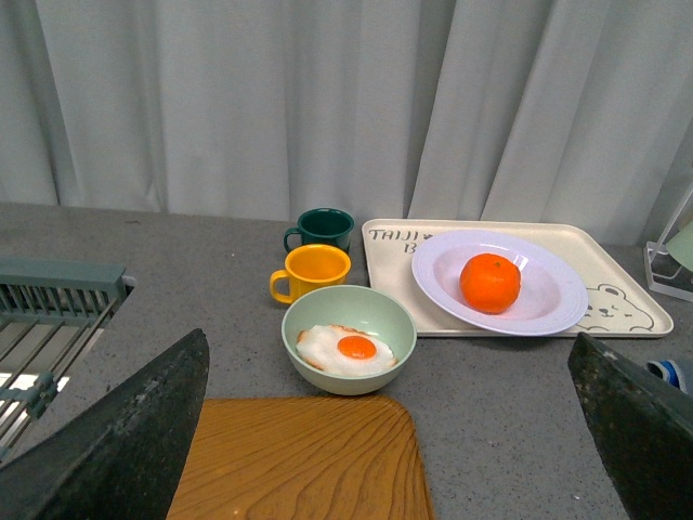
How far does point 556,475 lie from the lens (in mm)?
367

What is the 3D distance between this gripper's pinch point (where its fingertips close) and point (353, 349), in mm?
349

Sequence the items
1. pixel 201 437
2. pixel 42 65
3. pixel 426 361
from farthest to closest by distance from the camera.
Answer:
1. pixel 42 65
2. pixel 426 361
3. pixel 201 437

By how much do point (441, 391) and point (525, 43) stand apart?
468 millimetres

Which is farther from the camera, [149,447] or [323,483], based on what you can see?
[323,483]

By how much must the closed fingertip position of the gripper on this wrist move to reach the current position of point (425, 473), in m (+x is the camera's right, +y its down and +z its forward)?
(0.055, 0.152, 0.252)

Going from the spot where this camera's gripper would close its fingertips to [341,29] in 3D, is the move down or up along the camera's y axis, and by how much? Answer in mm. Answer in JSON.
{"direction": "up", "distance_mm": 329}

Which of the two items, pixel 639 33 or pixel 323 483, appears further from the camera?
pixel 639 33

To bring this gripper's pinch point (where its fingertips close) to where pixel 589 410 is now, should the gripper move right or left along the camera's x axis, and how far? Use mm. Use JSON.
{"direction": "right", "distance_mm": 41}

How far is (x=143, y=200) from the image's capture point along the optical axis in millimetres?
722

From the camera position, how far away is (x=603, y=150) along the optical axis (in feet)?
2.10

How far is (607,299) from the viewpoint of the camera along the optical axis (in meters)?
0.59

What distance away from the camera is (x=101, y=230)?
0.68m

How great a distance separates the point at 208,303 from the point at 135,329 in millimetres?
87

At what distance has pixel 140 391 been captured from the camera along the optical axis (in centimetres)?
7.5

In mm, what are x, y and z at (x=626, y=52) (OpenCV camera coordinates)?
(372, -283, 568)

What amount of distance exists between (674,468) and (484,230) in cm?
62.1

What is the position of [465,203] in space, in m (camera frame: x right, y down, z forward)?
(0.195, -0.103, 0.706)

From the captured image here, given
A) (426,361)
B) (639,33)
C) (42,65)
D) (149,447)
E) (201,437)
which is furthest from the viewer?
(42,65)

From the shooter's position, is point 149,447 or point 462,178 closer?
point 149,447

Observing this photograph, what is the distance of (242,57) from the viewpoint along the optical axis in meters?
0.58

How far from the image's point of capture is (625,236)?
0.72m

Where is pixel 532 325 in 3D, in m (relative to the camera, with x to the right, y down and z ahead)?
(0.217, 0.069, 0.502)

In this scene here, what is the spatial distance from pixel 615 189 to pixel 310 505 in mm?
641

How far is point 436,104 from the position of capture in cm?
60.0

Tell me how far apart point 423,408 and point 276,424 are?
143 mm

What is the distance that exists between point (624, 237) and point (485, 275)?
14.44 inches
